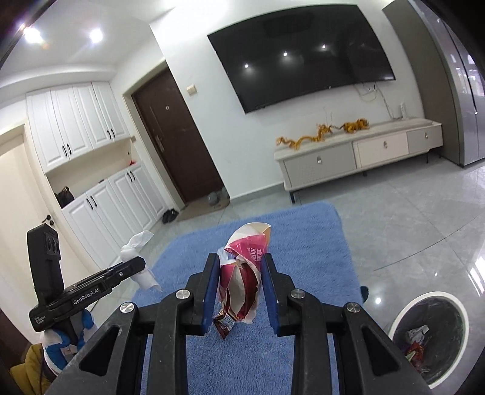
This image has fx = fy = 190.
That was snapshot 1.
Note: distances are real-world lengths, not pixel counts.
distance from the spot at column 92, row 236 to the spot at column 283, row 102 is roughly 2.11 m
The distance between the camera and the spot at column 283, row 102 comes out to 1.36 m.
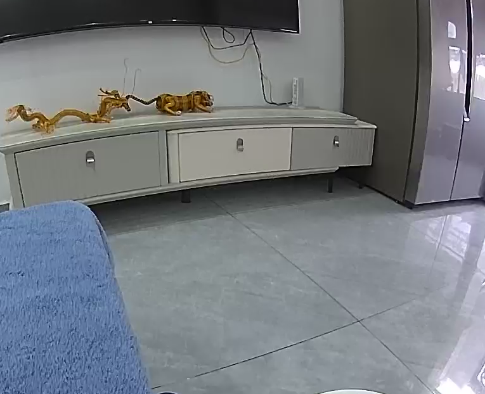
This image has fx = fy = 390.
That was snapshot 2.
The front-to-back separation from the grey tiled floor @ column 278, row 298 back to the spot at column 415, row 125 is 0.73 m.
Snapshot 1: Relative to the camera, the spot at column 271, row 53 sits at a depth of 1.09 m.
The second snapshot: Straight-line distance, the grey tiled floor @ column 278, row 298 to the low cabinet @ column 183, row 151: 0.73 m.
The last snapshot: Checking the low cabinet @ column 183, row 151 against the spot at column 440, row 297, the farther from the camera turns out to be the low cabinet @ column 183, row 151.
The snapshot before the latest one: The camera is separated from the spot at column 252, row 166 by 1.71 m.
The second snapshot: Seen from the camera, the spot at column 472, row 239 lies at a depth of 1.74 m.
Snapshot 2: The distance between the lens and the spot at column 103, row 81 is 1.56 m.
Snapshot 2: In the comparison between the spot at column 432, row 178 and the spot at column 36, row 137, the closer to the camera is the spot at column 36, row 137.
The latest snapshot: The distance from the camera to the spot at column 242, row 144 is 1.68 m.
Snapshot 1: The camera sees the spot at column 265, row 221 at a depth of 0.54 m.
